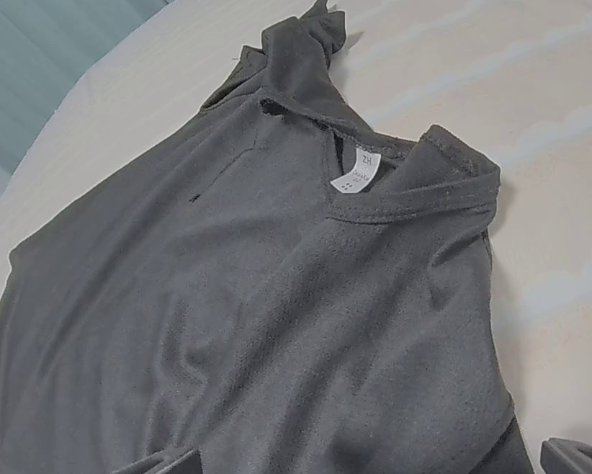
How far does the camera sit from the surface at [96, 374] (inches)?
10.1 in.
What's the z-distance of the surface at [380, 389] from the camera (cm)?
13.1 cm.
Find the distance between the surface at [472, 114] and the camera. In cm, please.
18.9 cm.
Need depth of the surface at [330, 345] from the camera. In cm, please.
15.6 cm.
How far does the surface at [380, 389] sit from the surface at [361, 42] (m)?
0.277 m.
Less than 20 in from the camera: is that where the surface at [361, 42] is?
Yes.
